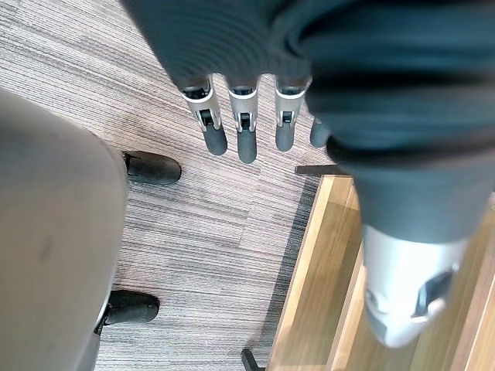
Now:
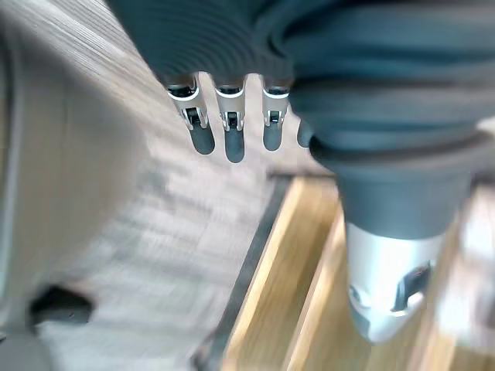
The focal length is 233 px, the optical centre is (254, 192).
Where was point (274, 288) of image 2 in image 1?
[314, 284]
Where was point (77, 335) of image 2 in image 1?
[146, 332]
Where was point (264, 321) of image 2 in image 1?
[308, 315]
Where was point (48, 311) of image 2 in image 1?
[122, 314]
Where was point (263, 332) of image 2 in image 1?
[308, 326]
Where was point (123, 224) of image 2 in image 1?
[172, 235]
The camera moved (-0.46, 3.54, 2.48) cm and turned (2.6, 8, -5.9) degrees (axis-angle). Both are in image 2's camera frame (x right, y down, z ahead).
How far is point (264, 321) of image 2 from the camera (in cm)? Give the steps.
Same point in image 1: (308, 315)
Lens distortion: small
Corrected for the turn = (308, 315) rotated by (-2.6, -8, 5.9) degrees = (262, 330)
Disparity in y = 330 − 321 = 9 px, too small to triangulate
Depth ≈ 53.1 cm
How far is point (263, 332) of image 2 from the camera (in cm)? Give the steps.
Same point in image 1: (308, 326)
Lens distortion: small
Corrected for the turn = (308, 326) rotated by (-2.6, -8, 5.9) degrees = (261, 341)
Disparity in y = 341 − 332 = 9 px, too small to triangulate
Depth ≈ 52.7 cm
